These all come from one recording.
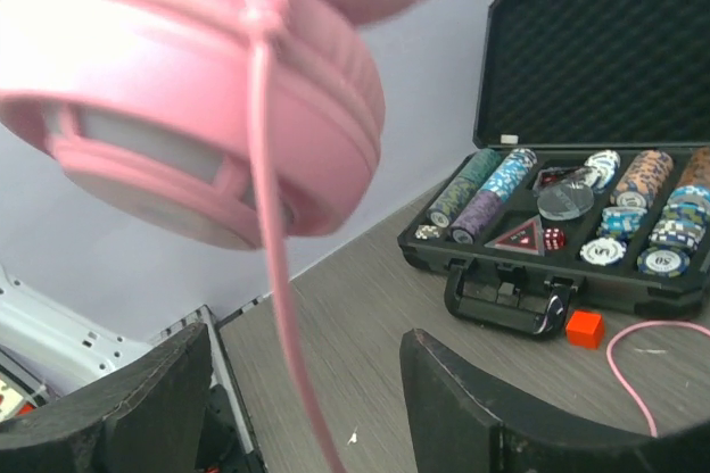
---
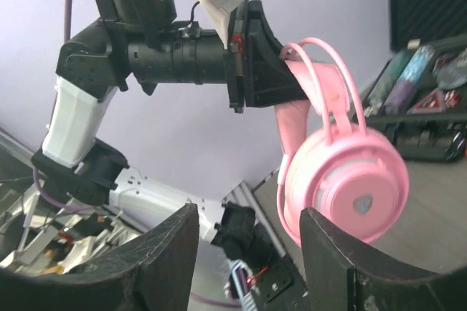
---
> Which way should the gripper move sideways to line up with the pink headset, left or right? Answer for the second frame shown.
right
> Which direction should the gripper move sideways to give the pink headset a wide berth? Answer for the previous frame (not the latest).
right
